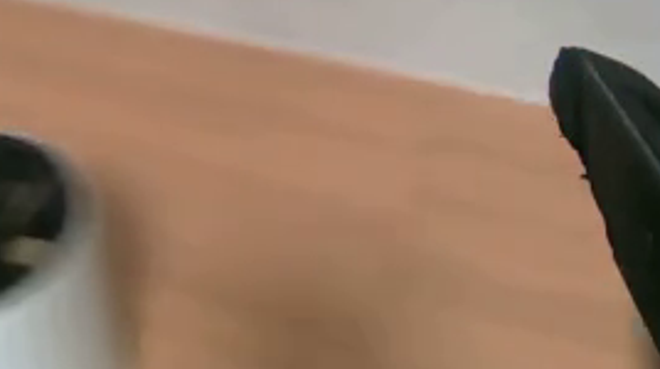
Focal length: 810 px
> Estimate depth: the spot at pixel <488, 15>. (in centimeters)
74.3
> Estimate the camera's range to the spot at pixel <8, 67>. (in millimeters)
822
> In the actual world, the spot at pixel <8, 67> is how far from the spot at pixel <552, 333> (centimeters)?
58.6
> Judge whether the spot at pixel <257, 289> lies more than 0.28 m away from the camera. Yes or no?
Yes.
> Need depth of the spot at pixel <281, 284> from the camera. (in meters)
0.641
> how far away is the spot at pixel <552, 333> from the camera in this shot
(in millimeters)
626
